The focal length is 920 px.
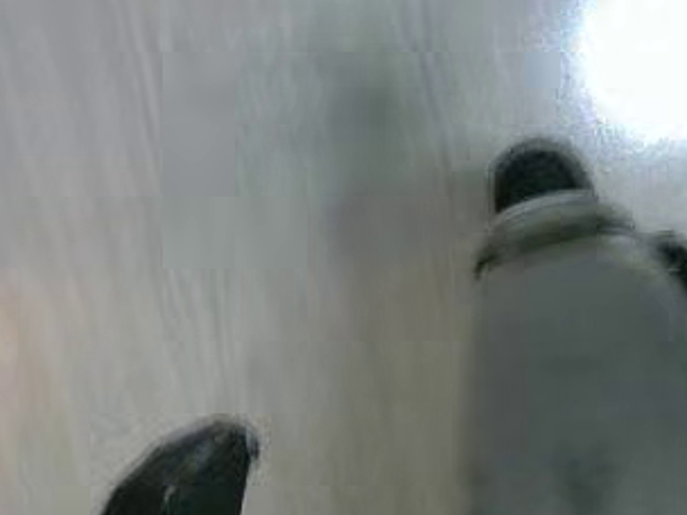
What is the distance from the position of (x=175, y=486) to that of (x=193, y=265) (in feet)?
1.772

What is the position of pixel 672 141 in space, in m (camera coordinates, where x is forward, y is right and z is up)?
(0.559, 0.205, 0.073)

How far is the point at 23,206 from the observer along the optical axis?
0.635m

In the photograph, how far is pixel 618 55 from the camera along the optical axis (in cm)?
55.9

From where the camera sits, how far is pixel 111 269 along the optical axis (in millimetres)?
635

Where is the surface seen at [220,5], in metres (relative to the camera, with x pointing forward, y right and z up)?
(0.592, -0.074, 0.155)

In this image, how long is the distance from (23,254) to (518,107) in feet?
1.122

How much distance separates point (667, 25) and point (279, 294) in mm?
299

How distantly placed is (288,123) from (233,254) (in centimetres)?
9.3

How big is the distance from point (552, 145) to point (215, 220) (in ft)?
0.729

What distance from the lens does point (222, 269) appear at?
621 mm

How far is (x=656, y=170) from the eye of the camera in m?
0.562

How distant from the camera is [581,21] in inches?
22.00

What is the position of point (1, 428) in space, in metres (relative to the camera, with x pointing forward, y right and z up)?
(0.676, -0.239, -0.121)

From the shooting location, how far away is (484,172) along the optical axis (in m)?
0.578

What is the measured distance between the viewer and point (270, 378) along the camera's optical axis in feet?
2.053

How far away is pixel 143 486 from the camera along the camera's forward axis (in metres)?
0.090

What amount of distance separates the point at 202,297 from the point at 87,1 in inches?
7.81
